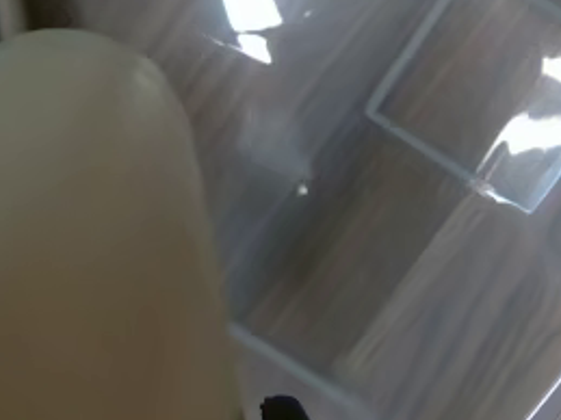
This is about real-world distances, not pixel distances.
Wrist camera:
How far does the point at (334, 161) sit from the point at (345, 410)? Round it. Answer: Just about 0.11 meters.
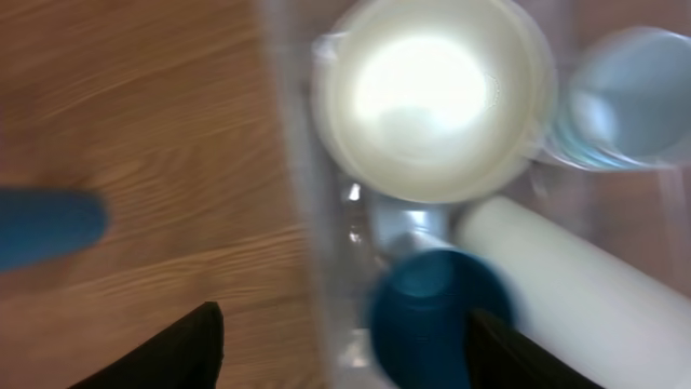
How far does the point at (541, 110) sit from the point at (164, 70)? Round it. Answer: Just about 0.39 meters.
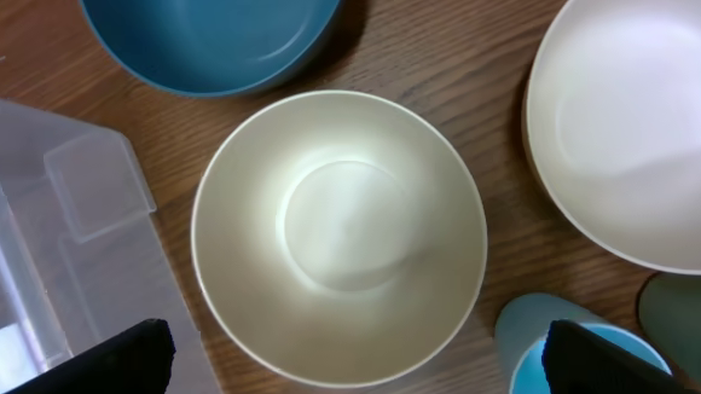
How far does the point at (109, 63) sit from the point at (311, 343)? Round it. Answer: Just about 0.26 meters.
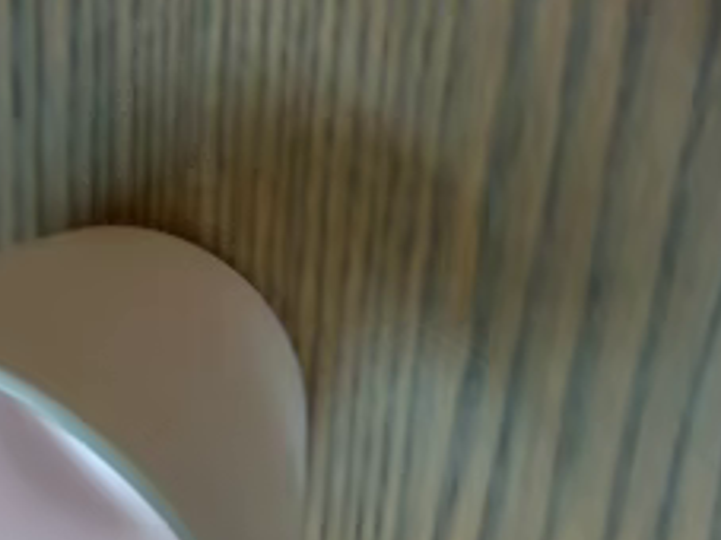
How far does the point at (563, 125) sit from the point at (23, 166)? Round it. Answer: Just about 0.08 meters.
